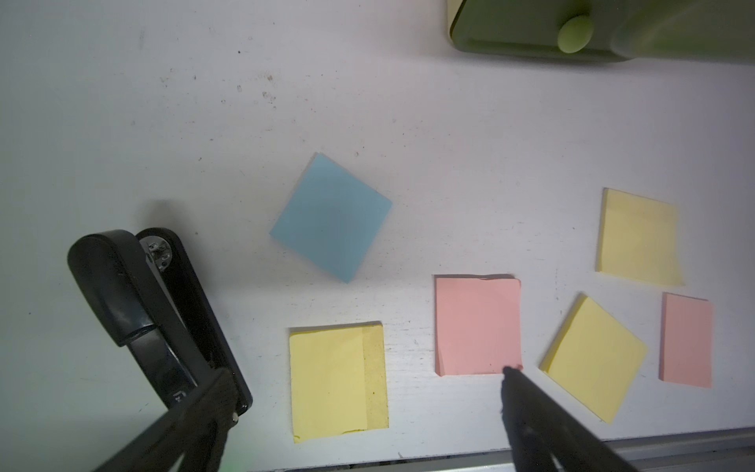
What does the pink note @ [478, 343] measure across? Report lengths in inches. No need to be exact.
=> approx. 3 in
Any idea how wide the light blue sticky note @ [328, 223] is? Report lengths in inches. No need to be exact.
=> approx. 3 in
